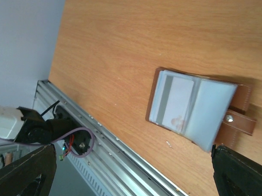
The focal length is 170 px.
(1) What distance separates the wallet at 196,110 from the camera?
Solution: 10.1in
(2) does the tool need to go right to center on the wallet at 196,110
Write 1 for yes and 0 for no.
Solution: 1
